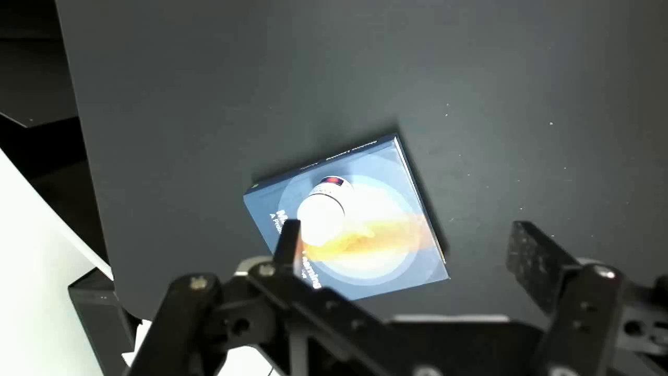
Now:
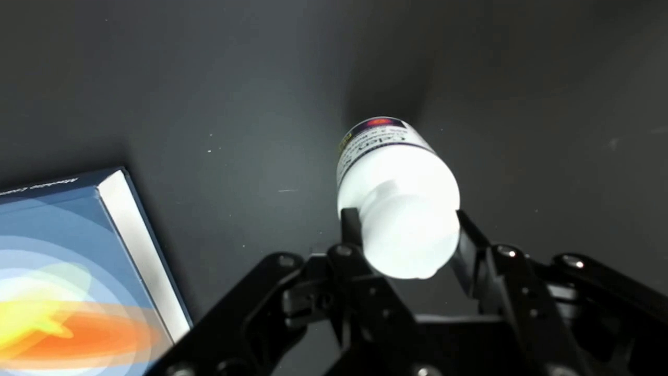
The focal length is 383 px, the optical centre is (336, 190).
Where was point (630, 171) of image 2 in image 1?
out of view
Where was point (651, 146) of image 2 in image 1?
out of view
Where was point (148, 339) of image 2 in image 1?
[418, 234]
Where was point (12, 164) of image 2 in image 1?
[335, 142]
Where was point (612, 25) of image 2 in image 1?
out of view
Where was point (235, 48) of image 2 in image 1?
[460, 50]
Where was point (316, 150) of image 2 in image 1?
[515, 102]
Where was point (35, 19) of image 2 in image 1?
[353, 59]
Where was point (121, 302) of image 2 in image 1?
[404, 210]
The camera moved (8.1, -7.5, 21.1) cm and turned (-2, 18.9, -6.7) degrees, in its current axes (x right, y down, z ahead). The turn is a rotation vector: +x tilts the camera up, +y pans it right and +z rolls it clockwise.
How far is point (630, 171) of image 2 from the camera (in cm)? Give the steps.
In image 1: out of view, so can't triangulate
Estimated depth ≈ 30.4 cm
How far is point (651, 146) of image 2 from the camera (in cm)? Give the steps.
In image 1: out of view, so can't triangulate
Estimated depth ≈ 29.6 cm
